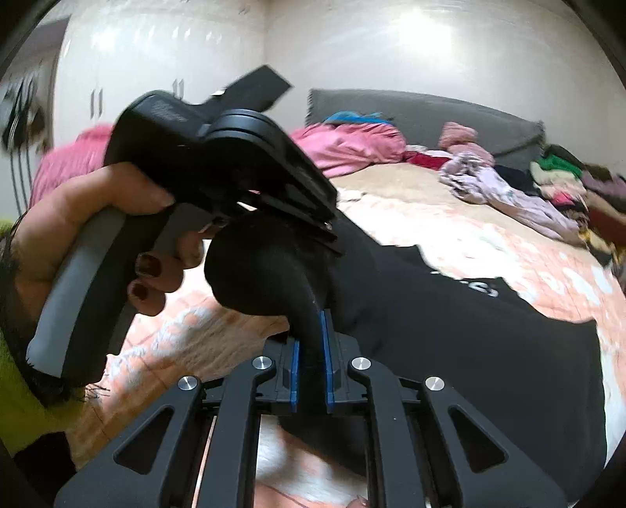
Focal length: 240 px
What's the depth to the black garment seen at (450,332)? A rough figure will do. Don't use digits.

seventeen centimetres

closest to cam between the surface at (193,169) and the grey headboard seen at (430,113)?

the surface at (193,169)

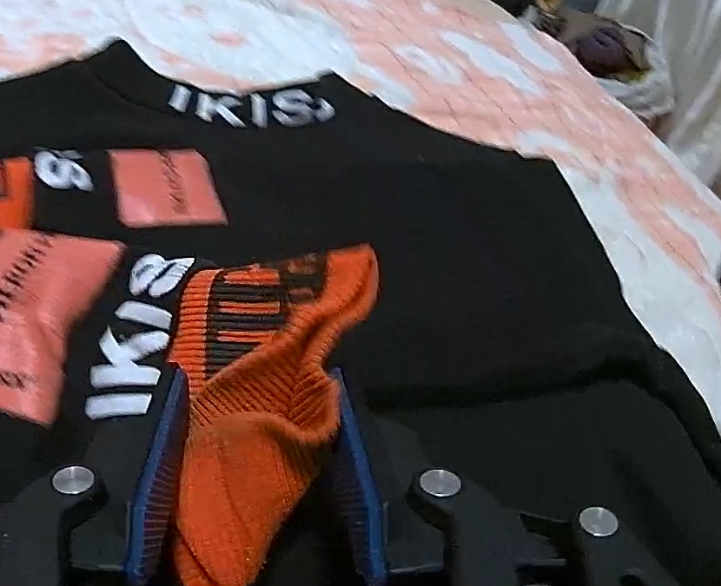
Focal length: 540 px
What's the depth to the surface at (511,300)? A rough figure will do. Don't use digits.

twenty-four centimetres

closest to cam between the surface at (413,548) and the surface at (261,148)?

the surface at (413,548)

